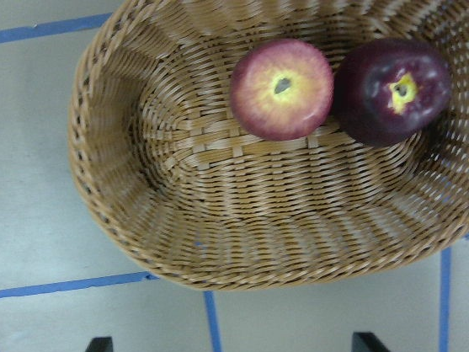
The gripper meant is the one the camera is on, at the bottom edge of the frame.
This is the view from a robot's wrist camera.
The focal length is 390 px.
I need the approach-axis distance from the fingertips to the apple at (282,80). Measure in m. Use a full sentence.
=> Projected onto the approach axis, the distance from the fingertips to the apple at (282,80) comes to 0.119 m.
What direction, left or right, puts the gripper in line with the apple at (282,80)? Use a full sentence.
=> To bring the tool in line with the apple at (282,80), nudge it right.
Do the fingers need to come up or go down in the wrist cam's view to aim at the apple at (282,80)? Use a full sentence.
=> The gripper, to aim squarely at the apple at (282,80), must move in the image up.
